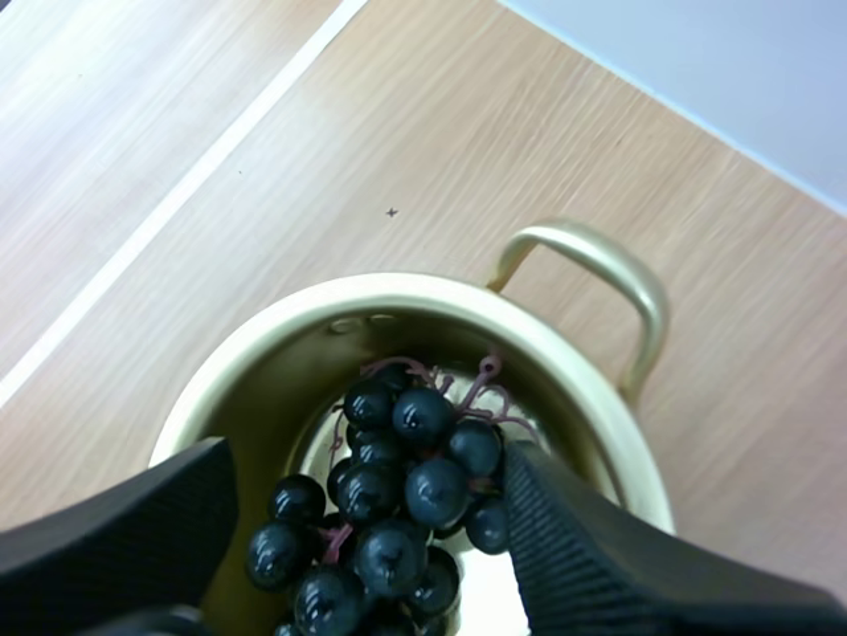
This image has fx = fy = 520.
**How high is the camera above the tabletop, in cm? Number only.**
22.2

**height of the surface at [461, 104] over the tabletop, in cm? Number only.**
0.0

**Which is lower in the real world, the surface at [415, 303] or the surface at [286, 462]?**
surface at [286, 462]

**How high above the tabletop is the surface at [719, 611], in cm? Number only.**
16.0

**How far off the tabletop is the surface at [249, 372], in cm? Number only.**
6.7

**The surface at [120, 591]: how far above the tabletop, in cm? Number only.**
15.2

